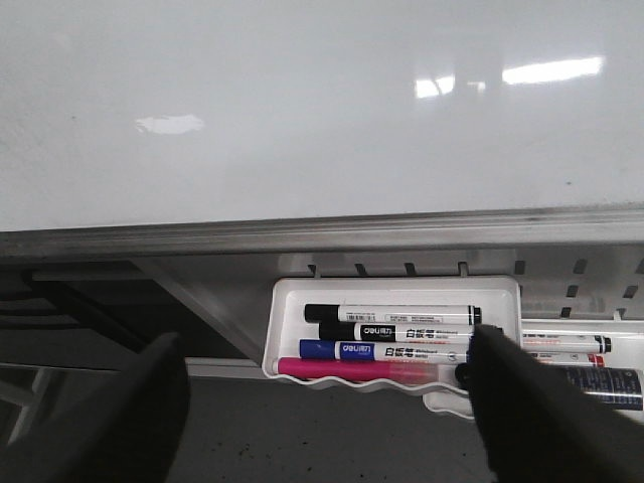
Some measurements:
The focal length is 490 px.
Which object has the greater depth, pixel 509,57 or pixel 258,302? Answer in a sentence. I think pixel 258,302.
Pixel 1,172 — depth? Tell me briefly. Roughly 32.6 cm.
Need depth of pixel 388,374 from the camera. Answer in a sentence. The depth is 39.3 cm.
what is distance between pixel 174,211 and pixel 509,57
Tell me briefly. Just about 20.1 cm.
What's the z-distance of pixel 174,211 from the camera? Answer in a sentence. I'd estimate 29.9 cm.
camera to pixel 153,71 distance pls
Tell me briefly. Roughly 27.4 cm from the viewpoint.
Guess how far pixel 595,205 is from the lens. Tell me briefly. Roughly 23.2 cm from the viewpoint.
